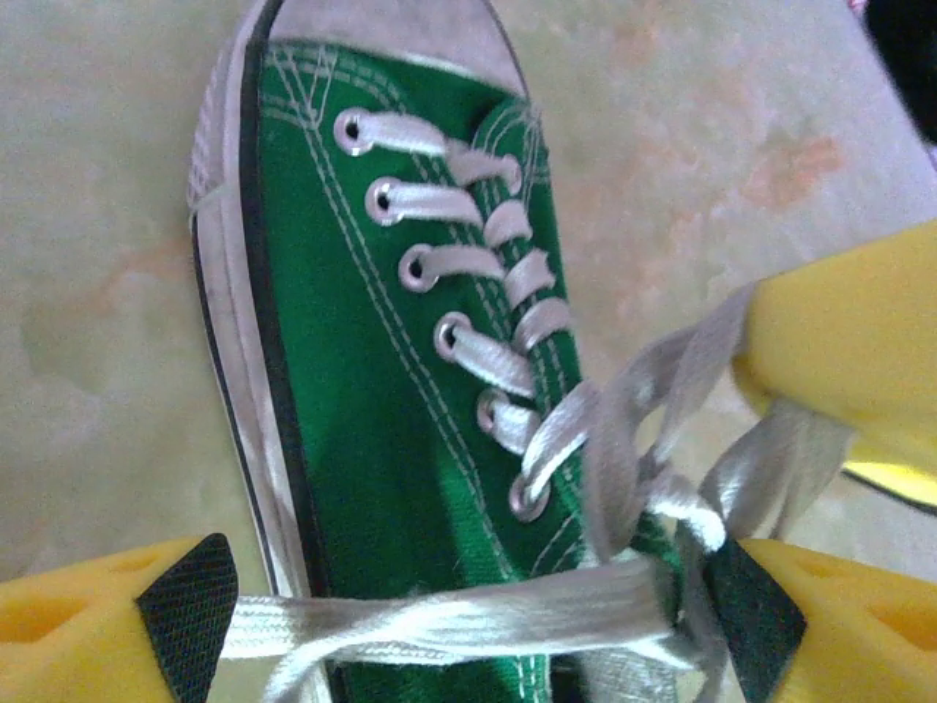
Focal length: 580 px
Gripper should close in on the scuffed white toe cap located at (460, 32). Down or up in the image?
up
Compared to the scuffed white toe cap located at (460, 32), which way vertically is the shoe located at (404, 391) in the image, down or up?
down
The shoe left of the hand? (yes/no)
yes
